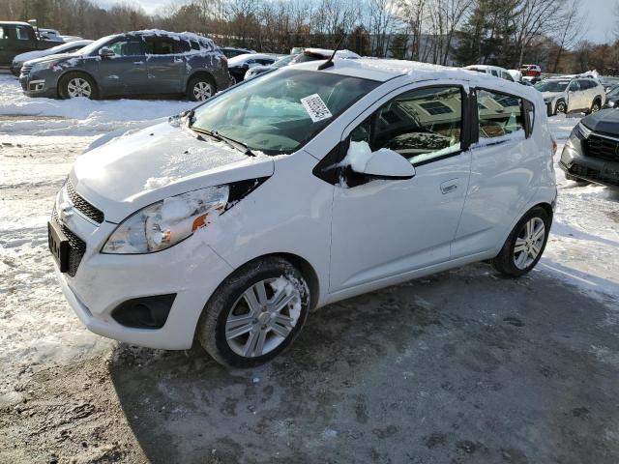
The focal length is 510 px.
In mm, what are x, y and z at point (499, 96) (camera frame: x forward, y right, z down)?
(4008, 1503, -1075)

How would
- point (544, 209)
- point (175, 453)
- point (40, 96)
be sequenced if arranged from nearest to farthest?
point (175, 453) → point (544, 209) → point (40, 96)

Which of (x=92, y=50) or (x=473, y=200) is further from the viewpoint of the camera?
(x=92, y=50)

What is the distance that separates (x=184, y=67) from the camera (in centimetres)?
1284

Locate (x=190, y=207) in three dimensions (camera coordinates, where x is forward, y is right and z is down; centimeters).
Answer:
(254, -60, -12)

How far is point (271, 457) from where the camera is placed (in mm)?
2379

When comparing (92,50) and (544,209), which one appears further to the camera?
(92,50)

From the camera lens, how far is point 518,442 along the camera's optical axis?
8.59 feet

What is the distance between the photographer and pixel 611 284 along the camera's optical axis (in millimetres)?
4637

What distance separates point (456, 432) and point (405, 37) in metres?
49.9

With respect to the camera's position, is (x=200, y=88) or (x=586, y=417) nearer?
(x=586, y=417)

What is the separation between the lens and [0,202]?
5.18 m

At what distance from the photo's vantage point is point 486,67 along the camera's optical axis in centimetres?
1869

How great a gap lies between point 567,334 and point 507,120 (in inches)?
67.3

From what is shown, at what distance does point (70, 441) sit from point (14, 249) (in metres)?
2.30

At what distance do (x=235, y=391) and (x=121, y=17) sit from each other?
84412 mm

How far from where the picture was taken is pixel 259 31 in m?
46.8

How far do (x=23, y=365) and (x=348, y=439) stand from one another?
183 cm

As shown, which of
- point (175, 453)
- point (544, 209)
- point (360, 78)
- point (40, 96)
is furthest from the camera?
point (40, 96)

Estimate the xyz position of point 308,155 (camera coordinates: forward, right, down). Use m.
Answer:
(2.91, -0.01, -0.44)

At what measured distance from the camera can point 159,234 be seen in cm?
247

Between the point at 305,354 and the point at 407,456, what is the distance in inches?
36.4

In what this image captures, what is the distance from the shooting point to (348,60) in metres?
3.90
